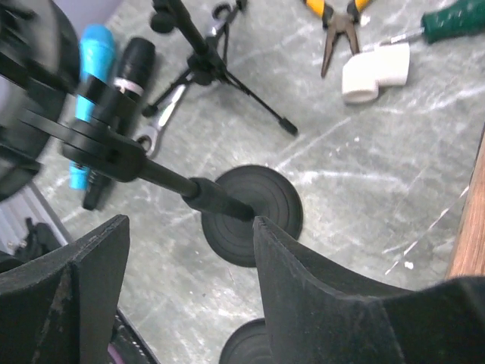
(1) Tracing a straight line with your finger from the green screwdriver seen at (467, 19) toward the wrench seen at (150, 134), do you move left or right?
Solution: left
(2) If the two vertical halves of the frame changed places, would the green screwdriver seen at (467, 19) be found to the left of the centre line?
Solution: yes
